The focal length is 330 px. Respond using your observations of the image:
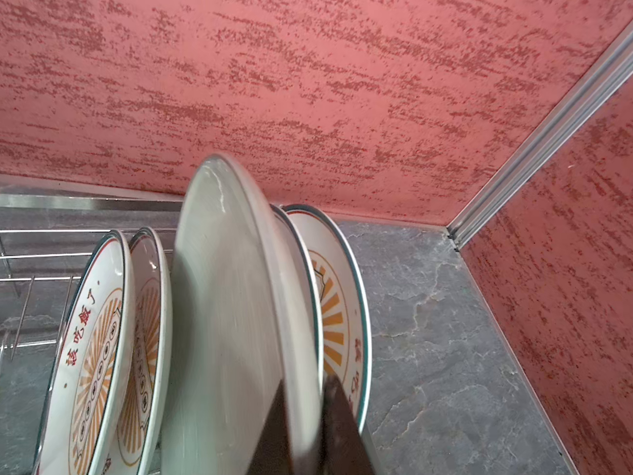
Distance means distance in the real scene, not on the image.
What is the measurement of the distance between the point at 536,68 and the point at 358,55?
257 mm

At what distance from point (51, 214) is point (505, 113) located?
62.6 centimetres

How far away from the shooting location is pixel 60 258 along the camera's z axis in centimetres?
35.4

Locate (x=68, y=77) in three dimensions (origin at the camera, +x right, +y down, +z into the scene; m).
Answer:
(-0.264, -0.159, 0.328)

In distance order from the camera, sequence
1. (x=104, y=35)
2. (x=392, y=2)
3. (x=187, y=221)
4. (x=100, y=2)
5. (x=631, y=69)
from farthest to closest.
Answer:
(x=631, y=69), (x=392, y=2), (x=104, y=35), (x=100, y=2), (x=187, y=221)

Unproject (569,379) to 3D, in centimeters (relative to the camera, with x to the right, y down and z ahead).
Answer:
(36.4, 19.0, 50.6)

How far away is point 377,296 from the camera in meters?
0.484

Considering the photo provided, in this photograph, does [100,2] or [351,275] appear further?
[100,2]

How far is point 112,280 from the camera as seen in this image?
9.77 inches

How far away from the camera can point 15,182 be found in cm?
38.5

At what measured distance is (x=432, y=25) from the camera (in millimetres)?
363

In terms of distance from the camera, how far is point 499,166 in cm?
58.1

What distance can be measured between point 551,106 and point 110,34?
593 mm

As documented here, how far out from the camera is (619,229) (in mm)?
453

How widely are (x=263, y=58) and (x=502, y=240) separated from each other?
0.509m

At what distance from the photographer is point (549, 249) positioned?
535 millimetres

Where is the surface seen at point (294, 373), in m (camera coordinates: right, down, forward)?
(-0.005, 0.029, 0.077)

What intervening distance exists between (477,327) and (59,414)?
51.0 centimetres

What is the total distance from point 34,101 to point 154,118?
0.402ft

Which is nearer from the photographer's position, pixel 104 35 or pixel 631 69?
pixel 104 35

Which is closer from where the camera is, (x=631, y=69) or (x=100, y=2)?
(x=100, y=2)

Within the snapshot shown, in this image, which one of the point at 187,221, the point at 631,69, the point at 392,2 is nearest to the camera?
the point at 187,221

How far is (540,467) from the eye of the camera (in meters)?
0.419
